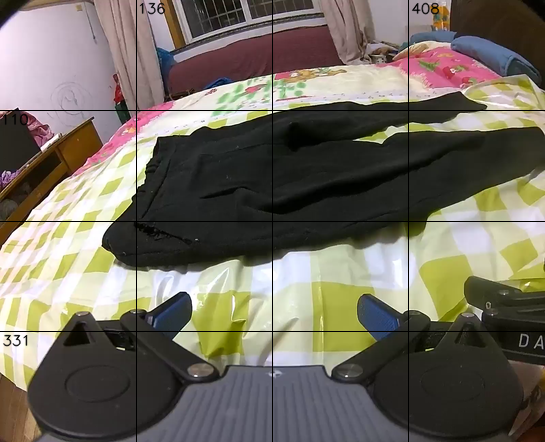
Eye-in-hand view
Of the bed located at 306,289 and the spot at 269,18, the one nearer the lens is the bed located at 306,289.
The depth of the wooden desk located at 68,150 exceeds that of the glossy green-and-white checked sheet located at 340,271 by 917 millimetres.
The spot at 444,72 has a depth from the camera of 581 millimetres.
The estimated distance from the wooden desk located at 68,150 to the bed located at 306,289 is 1663 millimetres.
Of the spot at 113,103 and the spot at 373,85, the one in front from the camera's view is the spot at 373,85.
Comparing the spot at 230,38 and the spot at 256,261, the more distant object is the spot at 230,38.
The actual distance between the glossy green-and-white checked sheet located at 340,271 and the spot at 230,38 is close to 2483 millimetres.
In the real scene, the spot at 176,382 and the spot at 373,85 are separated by 831 millimetres, point to point.
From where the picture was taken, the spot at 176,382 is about 53 millimetres away.
